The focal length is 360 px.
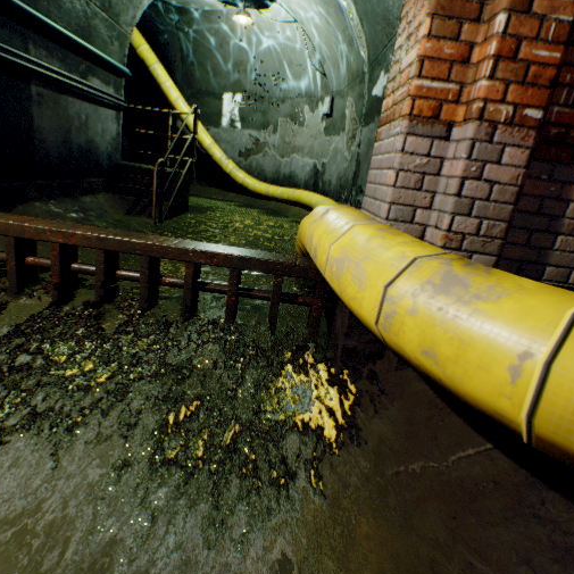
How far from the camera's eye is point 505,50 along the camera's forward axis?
1725 millimetres

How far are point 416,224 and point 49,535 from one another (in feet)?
7.23

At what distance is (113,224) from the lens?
5.36 meters

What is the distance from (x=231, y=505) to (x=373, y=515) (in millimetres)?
511

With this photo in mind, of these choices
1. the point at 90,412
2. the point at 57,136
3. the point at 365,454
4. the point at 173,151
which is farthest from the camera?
the point at 173,151

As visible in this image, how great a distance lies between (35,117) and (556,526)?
6.04m

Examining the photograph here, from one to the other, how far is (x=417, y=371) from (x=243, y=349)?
143 centimetres

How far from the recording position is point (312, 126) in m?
9.66

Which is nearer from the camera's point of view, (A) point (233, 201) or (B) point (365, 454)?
(B) point (365, 454)

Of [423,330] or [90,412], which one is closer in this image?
[423,330]

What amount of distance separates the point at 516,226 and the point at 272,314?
1.56 meters

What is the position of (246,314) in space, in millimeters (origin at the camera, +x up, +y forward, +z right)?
(-228, 3069, -348)

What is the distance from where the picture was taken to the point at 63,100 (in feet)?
16.5

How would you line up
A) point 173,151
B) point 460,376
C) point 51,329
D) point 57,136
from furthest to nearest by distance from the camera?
1. point 173,151
2. point 57,136
3. point 51,329
4. point 460,376

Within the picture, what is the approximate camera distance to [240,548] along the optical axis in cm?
119

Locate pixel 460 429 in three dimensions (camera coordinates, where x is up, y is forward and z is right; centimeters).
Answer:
(-61, 159, 75)

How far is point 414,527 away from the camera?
1.26 m

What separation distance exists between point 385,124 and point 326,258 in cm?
118

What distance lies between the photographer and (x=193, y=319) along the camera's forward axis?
2.62 meters

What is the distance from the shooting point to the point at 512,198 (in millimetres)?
1933

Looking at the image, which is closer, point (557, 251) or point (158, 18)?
point (557, 251)

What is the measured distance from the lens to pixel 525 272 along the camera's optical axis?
85.0 inches

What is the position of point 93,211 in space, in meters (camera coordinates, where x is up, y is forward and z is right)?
(1.14, 5.42, -2.93)
